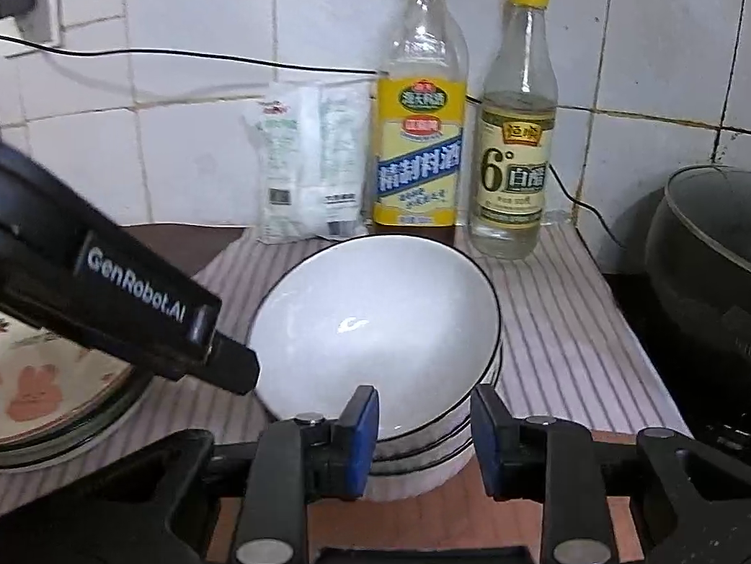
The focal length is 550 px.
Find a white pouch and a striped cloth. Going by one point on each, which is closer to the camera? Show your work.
White pouch: at (312, 131), depth ≈ 46.6 cm
Striped cloth: at (572, 356), depth ≈ 37.8 cm
Depths: 37.8 < 46.6
Closer to the camera: striped cloth
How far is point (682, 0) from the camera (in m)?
0.431
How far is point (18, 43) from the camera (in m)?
0.409
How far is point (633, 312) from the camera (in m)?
0.499
